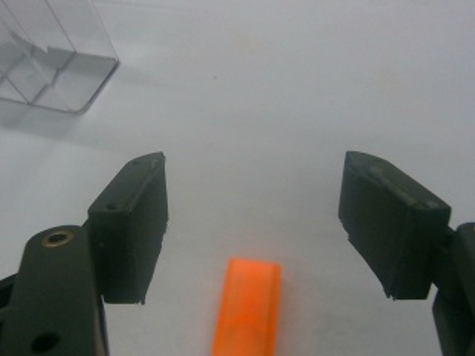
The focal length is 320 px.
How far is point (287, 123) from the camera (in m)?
0.202
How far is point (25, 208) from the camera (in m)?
0.185
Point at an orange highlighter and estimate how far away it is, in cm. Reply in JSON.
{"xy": [248, 313], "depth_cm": 13.1}
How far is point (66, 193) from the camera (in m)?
0.188
